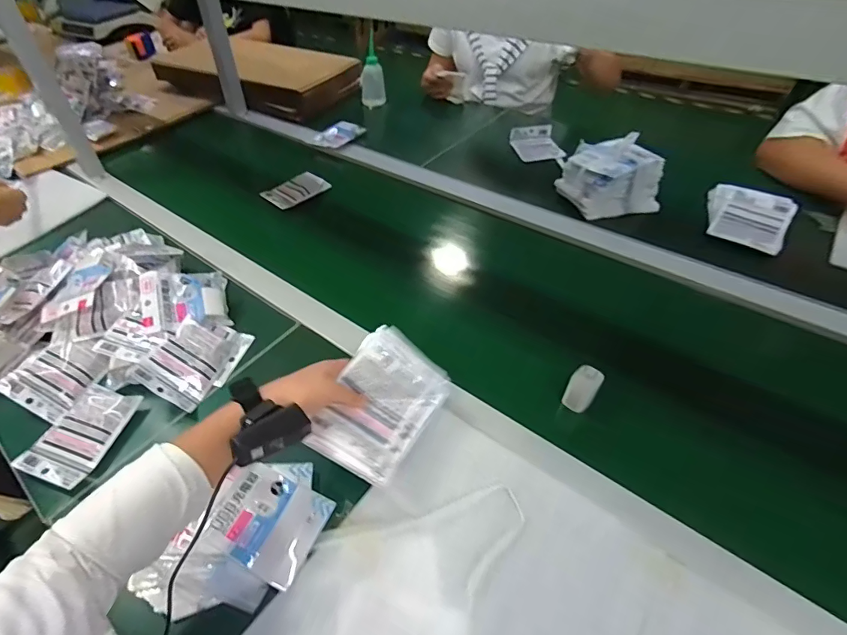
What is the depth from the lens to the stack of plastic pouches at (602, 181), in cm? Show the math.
Edge pixels: (555, 180), (660, 180)
Physical span across the line of sight ≈ 20.3 cm
Span in pixels = 660 - 555 = 105 px
Focal length ≈ 450 px
Distance = focal length · physical span / span in pixels = 450 · 20.3 / 105 = 87.0 cm
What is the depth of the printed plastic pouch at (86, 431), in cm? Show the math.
Edge pixels: (48, 483), (139, 396)
Physical span across the line of sight ≈ 16.2 cm
Span in pixels = √((139 - 48)² + (483 - 396)²) = 126 px
Distance = focal length · physical span / span in pixels = 450 · 16.2 / 126 = 57.9 cm
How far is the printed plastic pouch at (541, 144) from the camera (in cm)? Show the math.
Edge pixels: (513, 150), (563, 150)
Physical span across the line of sight ≈ 11.8 cm
Span in pixels = 563 - 513 = 50 px
Distance = focal length · physical span / span in pixels = 450 · 11.8 / 50 = 106.2 cm
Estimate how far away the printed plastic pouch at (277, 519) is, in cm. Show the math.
Edge pixels: (291, 470), (237, 561)
Physical span across the line of sight ≈ 11.5 cm
Span in pixels = √((291 - 237)² + (561 - 470)²) = 106 px
Distance = focal length · physical span / span in pixels = 450 · 11.5 / 106 = 48.8 cm
